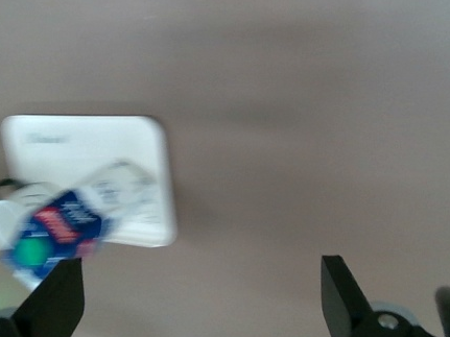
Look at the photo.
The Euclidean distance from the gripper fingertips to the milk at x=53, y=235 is 0.390 meters.
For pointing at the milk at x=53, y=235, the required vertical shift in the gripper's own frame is down.
